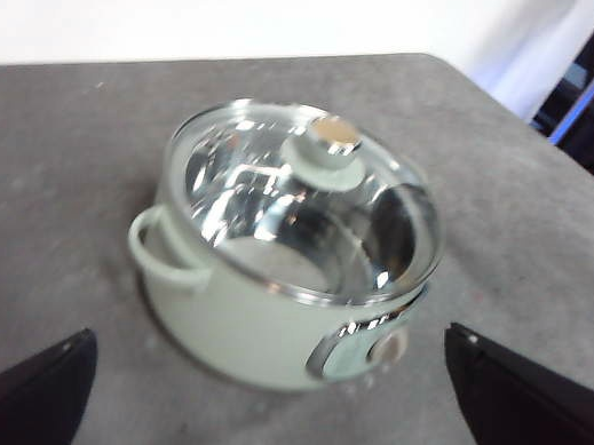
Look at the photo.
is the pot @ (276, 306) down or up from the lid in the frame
down
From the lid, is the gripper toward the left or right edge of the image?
left
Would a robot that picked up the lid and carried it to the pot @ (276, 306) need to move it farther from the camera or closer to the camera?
closer
